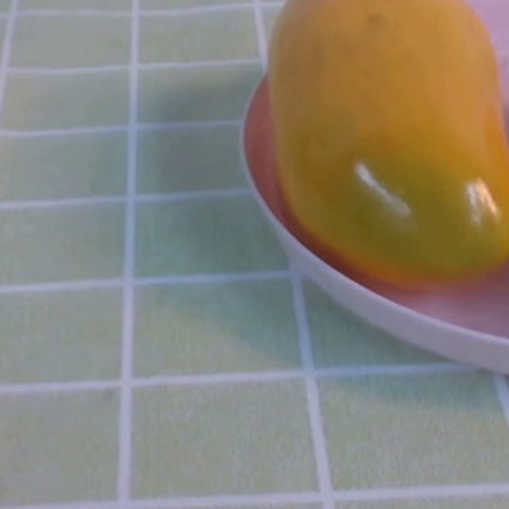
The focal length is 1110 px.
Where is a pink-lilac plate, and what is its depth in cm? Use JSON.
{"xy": [472, 345], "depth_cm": 27.4}
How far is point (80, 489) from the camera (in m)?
0.267
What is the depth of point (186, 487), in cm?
26.5
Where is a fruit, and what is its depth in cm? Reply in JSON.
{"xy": [389, 123], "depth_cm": 28.3}
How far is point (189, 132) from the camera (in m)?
0.376
